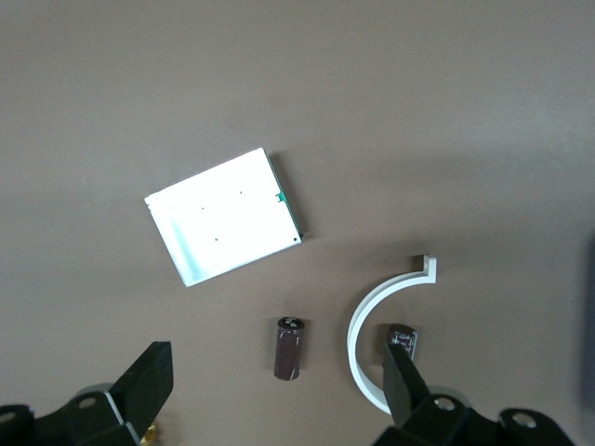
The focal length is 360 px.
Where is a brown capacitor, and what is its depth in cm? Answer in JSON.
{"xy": [290, 327], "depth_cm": 38.6}
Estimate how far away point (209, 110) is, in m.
0.38
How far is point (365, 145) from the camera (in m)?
0.37
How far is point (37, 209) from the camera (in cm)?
40.8
